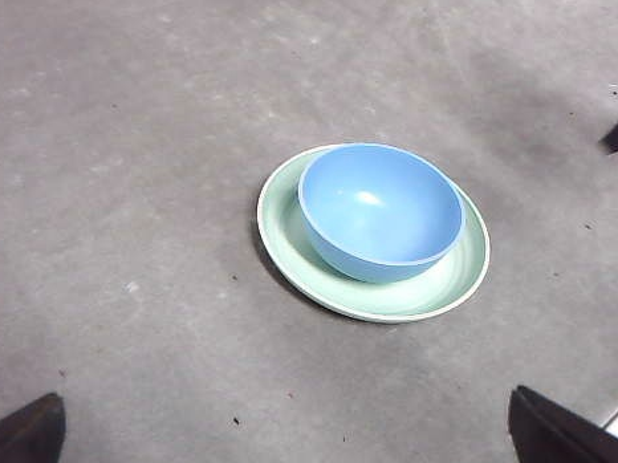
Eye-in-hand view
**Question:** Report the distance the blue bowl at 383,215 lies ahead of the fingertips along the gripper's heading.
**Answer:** 41.3 cm.

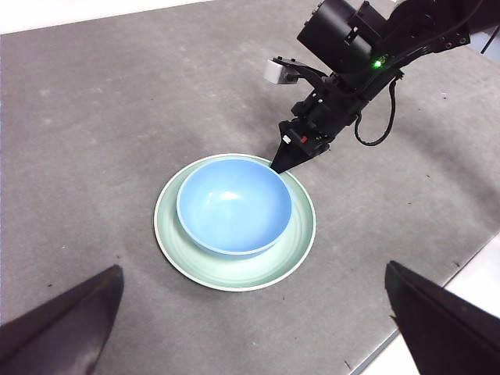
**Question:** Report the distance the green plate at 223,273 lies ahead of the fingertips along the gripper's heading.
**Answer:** 24.5 cm.

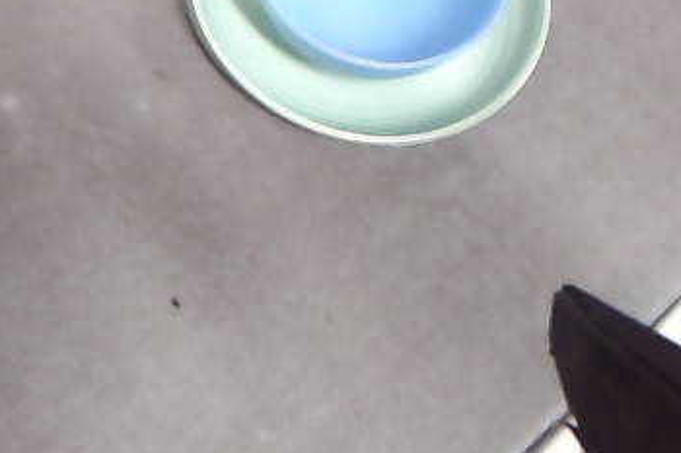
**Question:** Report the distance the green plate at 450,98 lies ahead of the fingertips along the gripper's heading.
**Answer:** 34.8 cm.

